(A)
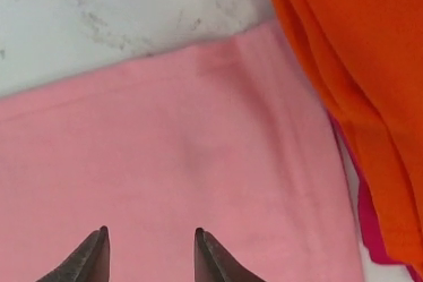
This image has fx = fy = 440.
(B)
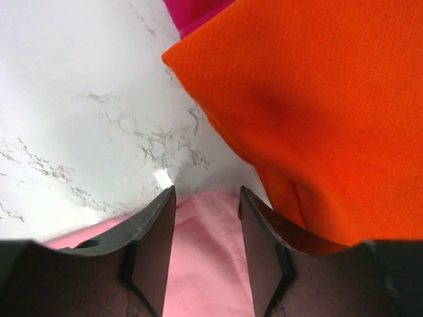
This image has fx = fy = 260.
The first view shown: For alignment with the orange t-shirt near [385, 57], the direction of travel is right.
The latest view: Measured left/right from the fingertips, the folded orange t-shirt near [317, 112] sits 1.4 inches to the right.
